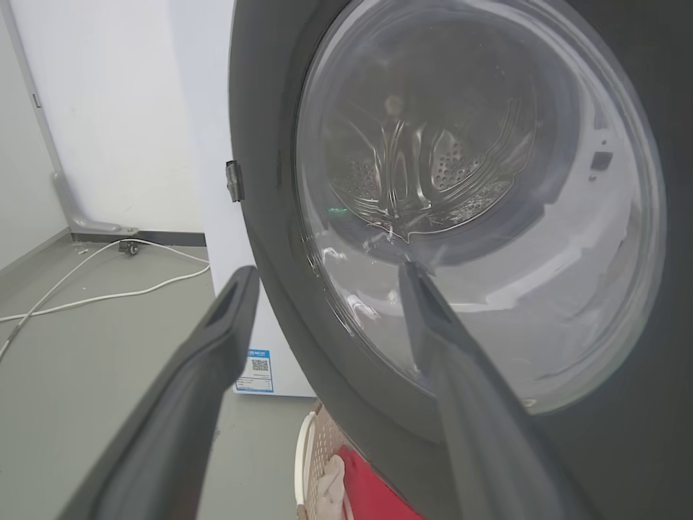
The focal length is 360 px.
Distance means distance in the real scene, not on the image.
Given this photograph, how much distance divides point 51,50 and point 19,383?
2.743 feet

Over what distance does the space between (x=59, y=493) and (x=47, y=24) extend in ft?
3.522

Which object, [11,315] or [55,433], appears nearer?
[55,433]

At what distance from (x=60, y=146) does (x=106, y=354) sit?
2.234 ft

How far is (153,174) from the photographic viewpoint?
42.12 inches

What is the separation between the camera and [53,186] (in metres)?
1.048

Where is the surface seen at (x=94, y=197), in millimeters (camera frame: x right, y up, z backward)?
(-801, 198, -1108)

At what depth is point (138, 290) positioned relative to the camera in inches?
38.67

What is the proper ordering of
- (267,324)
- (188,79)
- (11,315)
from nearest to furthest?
1. (188,79)
2. (267,324)
3. (11,315)

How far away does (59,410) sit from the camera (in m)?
0.659

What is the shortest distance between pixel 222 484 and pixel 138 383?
290 mm

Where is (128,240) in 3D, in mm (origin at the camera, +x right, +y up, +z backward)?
(-710, 62, -1144)

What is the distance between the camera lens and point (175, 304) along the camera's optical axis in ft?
3.071

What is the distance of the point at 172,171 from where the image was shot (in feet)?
3.491

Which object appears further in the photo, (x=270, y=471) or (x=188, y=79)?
(x=270, y=471)

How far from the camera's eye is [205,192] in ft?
1.498

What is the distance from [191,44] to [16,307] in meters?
0.943

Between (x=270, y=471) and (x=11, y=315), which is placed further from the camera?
(x=11, y=315)

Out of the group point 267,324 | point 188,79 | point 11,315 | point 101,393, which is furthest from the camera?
point 11,315

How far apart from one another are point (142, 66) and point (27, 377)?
0.792 metres

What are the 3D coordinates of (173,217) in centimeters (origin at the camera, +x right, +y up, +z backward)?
(-56.3, 13.9, -114.7)

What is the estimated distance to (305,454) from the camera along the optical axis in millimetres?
448

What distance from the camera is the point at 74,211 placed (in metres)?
1.119
